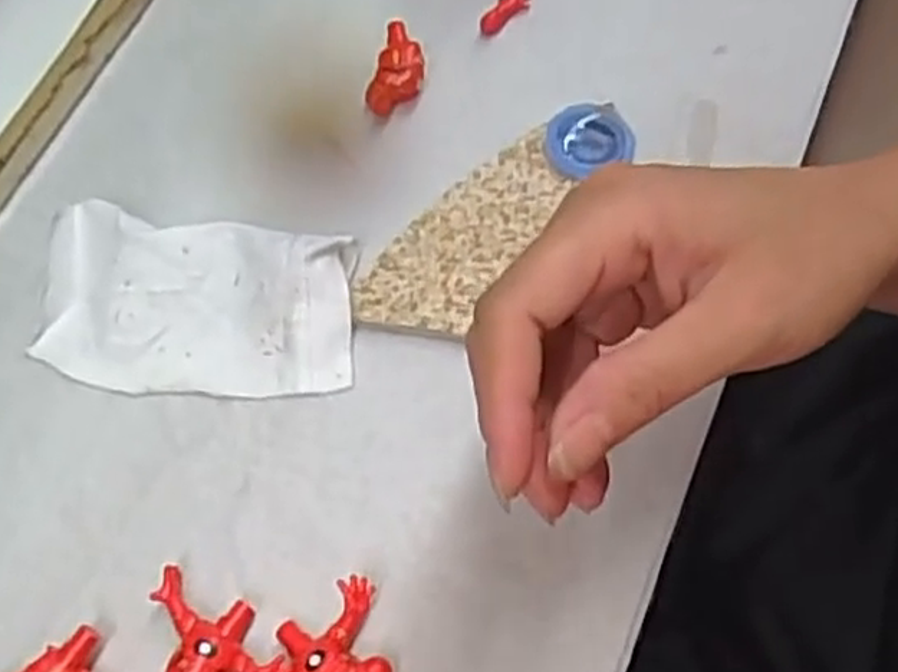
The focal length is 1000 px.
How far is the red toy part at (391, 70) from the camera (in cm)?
35.9
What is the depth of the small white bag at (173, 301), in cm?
32.2
